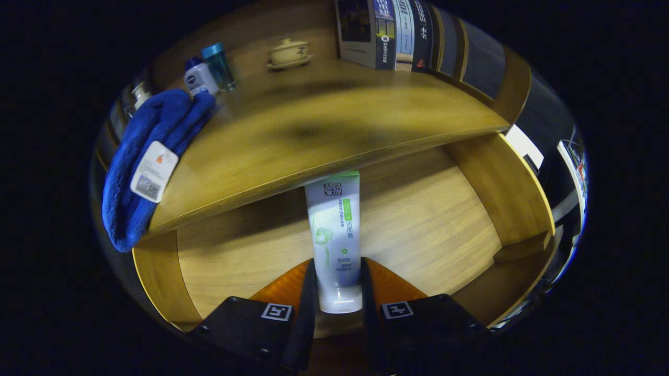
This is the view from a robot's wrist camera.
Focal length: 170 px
Check if the spot at pixel (391, 302) is closer to camera than the spot at pixel (307, 270). Yes or no? -> Yes.
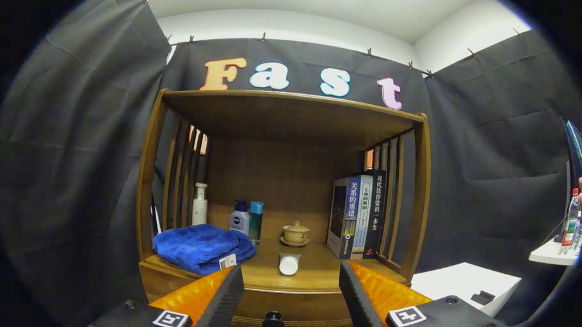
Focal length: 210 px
Check if the spot at pixel (358, 131) is closer to camera than the spot at pixel (209, 182). Yes or no? -> Yes.
